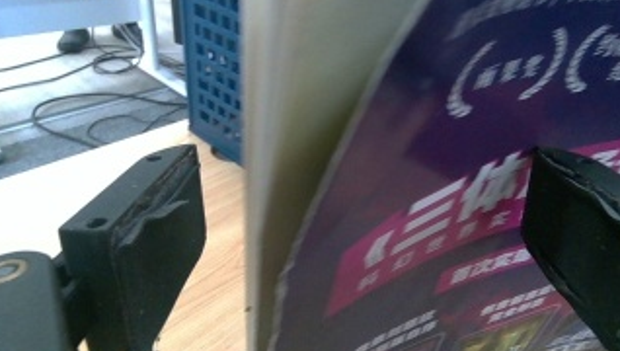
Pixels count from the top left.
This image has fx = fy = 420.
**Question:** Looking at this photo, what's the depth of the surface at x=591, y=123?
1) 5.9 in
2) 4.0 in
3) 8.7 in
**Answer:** 2

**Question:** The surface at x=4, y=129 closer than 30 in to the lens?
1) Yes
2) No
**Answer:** 2

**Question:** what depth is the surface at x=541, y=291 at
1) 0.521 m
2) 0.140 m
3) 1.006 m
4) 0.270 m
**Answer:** 2

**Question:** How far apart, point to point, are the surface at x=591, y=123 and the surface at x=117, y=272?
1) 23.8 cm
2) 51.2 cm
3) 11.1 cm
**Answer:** 3

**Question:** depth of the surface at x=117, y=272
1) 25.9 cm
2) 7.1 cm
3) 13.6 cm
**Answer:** 2

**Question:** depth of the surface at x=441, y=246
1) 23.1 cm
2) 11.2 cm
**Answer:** 2

